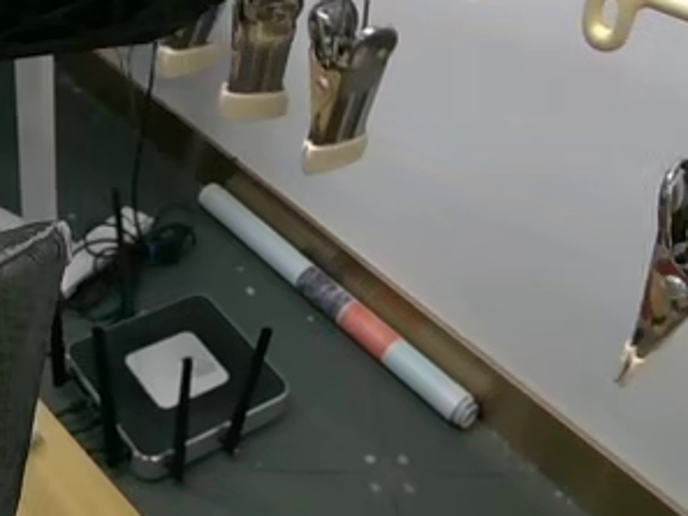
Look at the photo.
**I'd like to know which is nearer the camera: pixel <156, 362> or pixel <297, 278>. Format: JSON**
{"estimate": "pixel <156, 362>"}

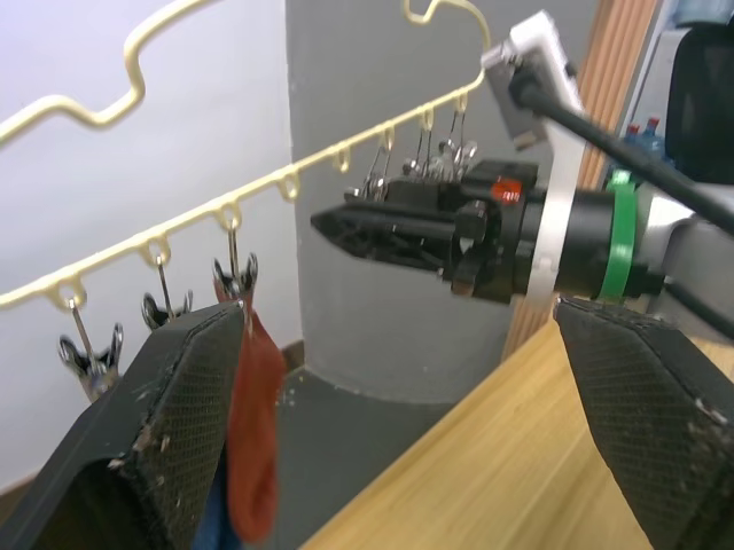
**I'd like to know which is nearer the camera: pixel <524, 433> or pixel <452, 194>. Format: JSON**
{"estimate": "pixel <452, 194>"}

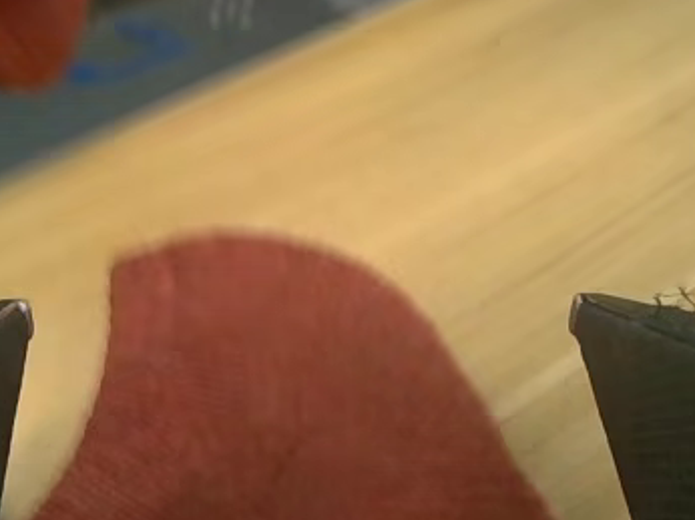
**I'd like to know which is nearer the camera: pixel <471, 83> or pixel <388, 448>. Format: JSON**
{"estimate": "pixel <388, 448>"}

